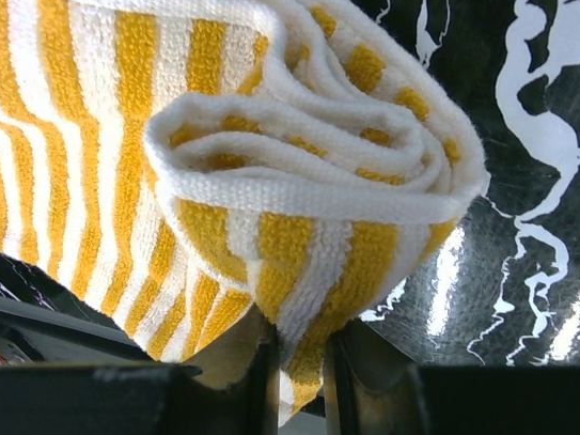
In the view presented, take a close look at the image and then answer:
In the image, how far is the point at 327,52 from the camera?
102 millimetres

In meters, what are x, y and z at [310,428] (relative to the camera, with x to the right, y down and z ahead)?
(0.014, 0.149, 0.287)

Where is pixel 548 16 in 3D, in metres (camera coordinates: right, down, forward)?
(0.057, -0.044, 0.091)

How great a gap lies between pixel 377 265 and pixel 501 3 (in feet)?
0.213

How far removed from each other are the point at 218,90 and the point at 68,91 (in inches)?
2.02

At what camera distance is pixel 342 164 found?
0.310 ft

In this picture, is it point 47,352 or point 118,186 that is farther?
point 47,352

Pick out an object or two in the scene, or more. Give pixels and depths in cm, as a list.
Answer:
- loose roll [302, 158]: 9.4 cm

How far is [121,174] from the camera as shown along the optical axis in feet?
0.500

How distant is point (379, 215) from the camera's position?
0.088 meters

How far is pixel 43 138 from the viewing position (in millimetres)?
156

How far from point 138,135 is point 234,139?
0.054m

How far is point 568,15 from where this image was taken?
3.55 inches

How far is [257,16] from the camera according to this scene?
0.336 ft

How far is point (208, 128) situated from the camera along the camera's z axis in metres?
0.102

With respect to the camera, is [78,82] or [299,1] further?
[78,82]

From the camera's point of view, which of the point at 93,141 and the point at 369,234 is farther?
the point at 93,141

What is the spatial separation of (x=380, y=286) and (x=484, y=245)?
0.059 meters
